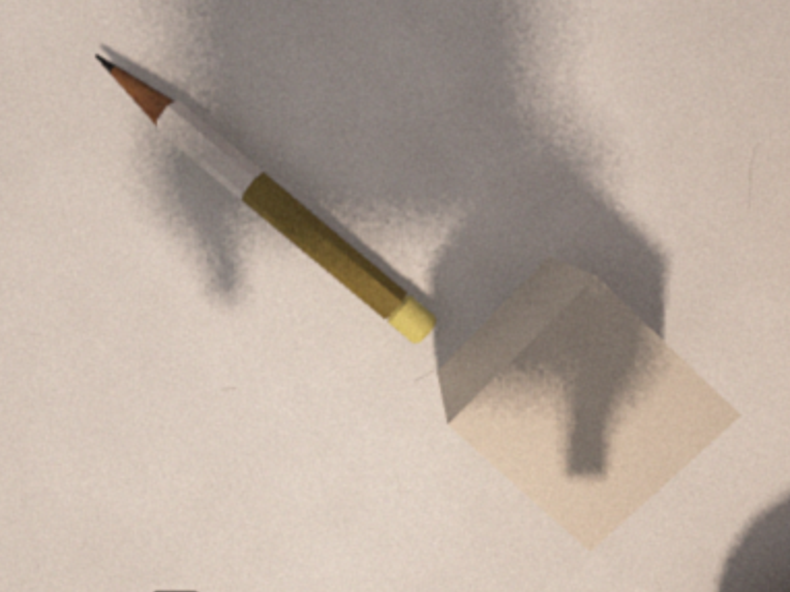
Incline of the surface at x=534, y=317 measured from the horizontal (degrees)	90 degrees
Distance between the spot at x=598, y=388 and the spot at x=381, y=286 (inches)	2.1 inches
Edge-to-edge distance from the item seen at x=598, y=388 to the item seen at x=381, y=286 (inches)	0.4 inches
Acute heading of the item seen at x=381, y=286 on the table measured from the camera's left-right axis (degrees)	40 degrees
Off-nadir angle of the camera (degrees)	9 degrees
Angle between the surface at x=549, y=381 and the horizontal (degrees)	0 degrees
